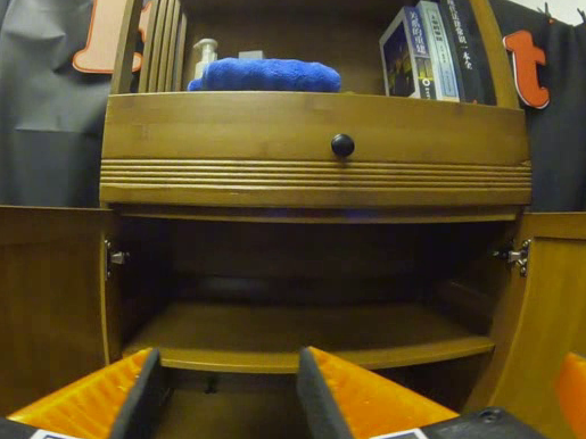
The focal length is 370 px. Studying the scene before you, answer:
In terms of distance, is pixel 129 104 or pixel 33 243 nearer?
pixel 33 243

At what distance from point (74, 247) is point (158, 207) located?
0.106 metres

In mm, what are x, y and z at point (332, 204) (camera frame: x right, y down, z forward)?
(43, -18, 386)

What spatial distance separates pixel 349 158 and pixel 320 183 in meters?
0.045

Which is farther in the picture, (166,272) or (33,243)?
(166,272)

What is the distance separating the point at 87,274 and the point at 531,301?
1.753 ft

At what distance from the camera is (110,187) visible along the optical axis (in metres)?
0.367

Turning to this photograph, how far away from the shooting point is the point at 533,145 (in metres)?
0.794

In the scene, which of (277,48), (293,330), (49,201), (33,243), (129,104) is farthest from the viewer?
(277,48)

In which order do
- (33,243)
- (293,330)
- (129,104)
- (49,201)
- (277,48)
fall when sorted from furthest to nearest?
(277,48), (49,201), (293,330), (129,104), (33,243)

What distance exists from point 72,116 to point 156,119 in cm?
44.9

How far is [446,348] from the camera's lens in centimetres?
45.3

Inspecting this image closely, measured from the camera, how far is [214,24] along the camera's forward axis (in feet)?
2.477

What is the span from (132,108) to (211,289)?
0.454 m

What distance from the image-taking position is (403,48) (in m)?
0.561

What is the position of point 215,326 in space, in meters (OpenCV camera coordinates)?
(-0.116, 0.196, 0.545)

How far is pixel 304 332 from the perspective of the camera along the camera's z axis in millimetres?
542

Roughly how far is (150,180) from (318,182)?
0.593 ft

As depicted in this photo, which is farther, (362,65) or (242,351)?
(362,65)

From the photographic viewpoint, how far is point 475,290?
0.528m

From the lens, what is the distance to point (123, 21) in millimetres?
399

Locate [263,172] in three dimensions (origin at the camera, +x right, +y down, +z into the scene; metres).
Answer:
(-0.031, -0.056, 0.378)

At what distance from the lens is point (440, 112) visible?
0.395 m
